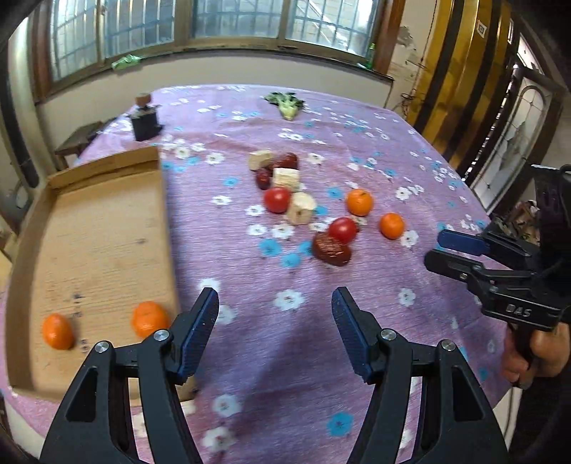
How long would a straight line from the shallow cardboard tray at (x=107, y=228) to the spot at pixel (x=233, y=168) be (millimeters)? Reply in plain English.
=> Going straight from the shallow cardboard tray at (x=107, y=228) to the spot at pixel (x=233, y=168) covers 192 millimetres.
Depth-wise, the spot at pixel (x=118, y=130) or the spot at pixel (x=238, y=341): which comes first? Reply in plain English.
=> Comparing the spot at pixel (x=118, y=130) and the spot at pixel (x=238, y=341), the smaller distance from the camera belongs to the spot at pixel (x=238, y=341).
does the spot at pixel (x=233, y=168) sit further than 680 millimetres away from the lens
Write 1 for yes and 0 for no.
=> 0
Need to know the nearer one: the spot at pixel (x=122, y=85) or the shallow cardboard tray at (x=107, y=228). Reply in plain English.
=> Between the shallow cardboard tray at (x=107, y=228) and the spot at pixel (x=122, y=85), the nearer to the camera turns out to be the shallow cardboard tray at (x=107, y=228).
